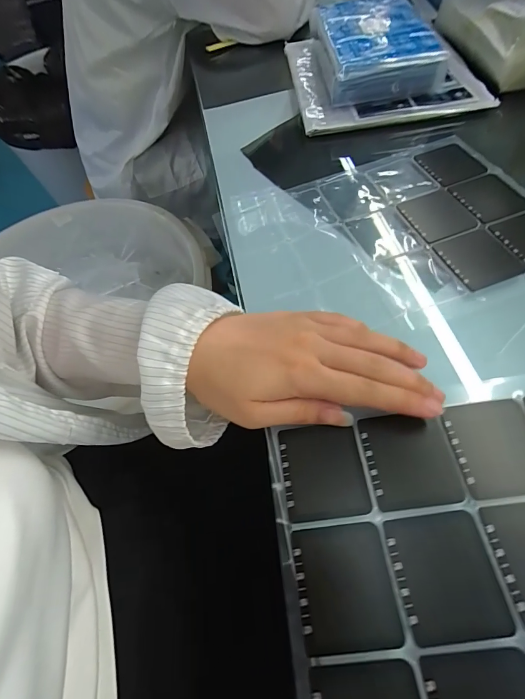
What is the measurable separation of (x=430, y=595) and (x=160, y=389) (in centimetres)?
18.3

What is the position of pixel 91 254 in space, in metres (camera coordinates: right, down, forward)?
(-0.369, -0.205, 0.752)

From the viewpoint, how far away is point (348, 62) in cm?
38.5

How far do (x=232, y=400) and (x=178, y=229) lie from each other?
566mm

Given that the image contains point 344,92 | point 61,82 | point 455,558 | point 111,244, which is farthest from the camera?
point 61,82

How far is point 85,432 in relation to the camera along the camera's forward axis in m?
0.279

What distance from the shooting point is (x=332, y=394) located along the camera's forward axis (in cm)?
21.9

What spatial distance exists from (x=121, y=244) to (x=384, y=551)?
2.421ft

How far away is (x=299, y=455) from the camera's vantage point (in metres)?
0.228

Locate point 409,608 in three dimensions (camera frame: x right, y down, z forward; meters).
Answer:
(0.075, 0.132, 0.183)

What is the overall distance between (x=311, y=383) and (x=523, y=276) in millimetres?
199

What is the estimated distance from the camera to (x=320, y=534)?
0.670 ft

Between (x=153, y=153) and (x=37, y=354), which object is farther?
(x=153, y=153)

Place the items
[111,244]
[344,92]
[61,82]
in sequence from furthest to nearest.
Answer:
[61,82], [111,244], [344,92]

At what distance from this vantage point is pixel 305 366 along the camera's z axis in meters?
0.219

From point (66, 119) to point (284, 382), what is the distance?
121.5cm

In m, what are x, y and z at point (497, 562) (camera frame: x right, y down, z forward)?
(0.123, 0.111, 0.188)

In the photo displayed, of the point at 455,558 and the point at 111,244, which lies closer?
the point at 455,558

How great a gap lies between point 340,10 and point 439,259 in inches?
15.94

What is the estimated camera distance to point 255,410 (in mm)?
219

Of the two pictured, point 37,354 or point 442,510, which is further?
point 37,354

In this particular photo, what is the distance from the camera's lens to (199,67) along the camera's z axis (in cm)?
59.5

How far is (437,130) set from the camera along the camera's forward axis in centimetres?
40.6
